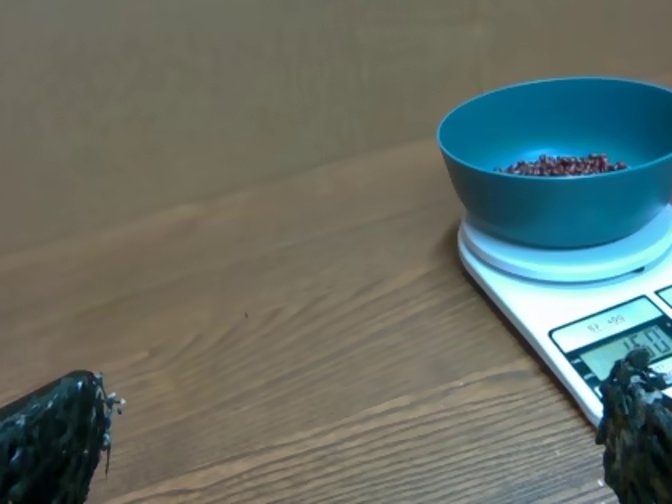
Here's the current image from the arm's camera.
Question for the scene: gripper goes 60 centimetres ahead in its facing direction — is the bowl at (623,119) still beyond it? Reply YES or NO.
NO.
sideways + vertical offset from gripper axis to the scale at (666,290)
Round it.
Go 18 centimetres right and 10 centimetres down.
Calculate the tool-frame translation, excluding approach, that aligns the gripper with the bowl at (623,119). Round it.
You'd move 20 centimetres right and 3 centimetres down.
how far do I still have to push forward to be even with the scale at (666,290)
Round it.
Looks like 19 centimetres.
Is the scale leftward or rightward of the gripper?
The answer is right.
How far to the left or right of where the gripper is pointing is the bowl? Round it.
20 centimetres right to line up with the bowl.
